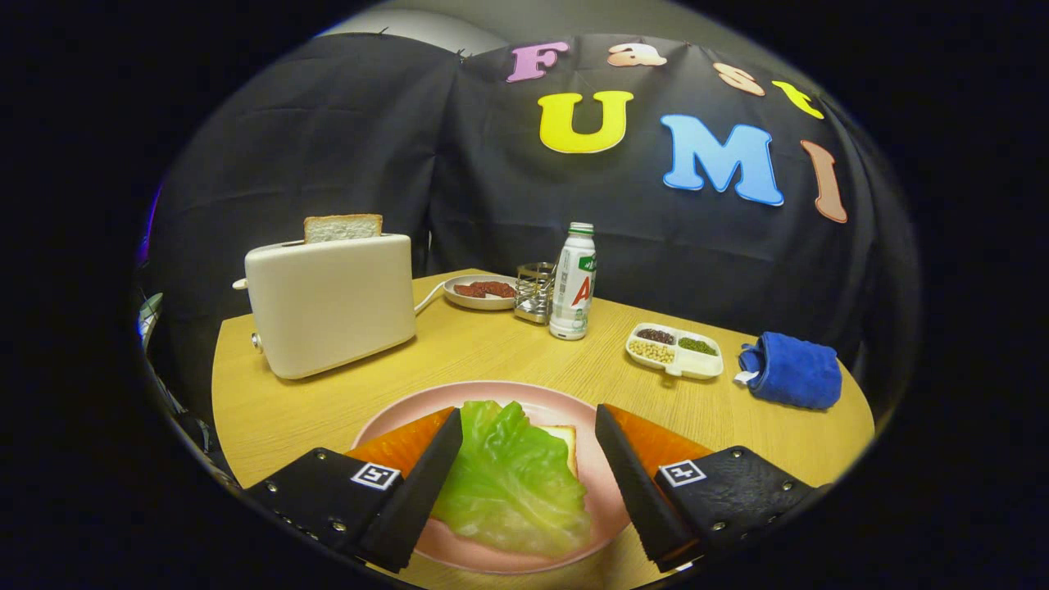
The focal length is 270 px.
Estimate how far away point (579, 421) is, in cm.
21.3
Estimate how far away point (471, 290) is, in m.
0.587
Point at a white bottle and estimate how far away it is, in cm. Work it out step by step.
Location: (574, 283)
Edge pixels: (555, 278), (594, 284)
Size in the image = √((594 − 555)² + (284 − 278)²) = 39 px
Real size ≈ 6.0 cm
Distance from the camera = focal length × real size / size in the image = 270 × 6.0 / 39 = 41.5 cm
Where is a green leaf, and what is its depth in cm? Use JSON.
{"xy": [510, 480], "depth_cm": 12.2}
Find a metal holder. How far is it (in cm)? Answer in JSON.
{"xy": [535, 292], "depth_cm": 47.6}
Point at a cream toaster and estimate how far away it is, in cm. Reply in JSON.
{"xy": [332, 304], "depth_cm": 24.4}
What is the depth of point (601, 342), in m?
0.432
